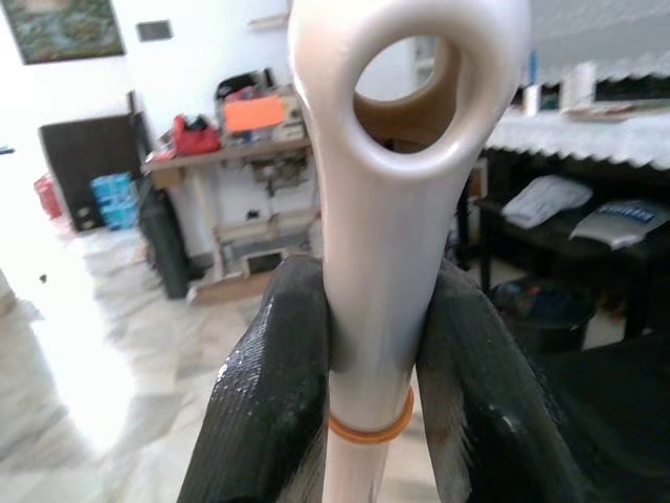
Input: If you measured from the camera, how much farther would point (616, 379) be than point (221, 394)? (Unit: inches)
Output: Roughly 32.9 inches
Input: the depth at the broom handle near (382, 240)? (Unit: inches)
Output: Roughly 2.6 inches
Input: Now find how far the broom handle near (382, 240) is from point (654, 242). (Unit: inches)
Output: Roughly 47.0 inches
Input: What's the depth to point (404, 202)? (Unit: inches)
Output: Roughly 2.4 inches
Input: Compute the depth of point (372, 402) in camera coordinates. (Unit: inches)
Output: Roughly 3.7 inches
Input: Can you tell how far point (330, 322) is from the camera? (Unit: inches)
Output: Roughly 3.2 inches
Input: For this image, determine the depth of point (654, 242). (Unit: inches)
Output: Roughly 39.4 inches
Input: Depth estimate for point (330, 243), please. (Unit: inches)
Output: Roughly 2.9 inches
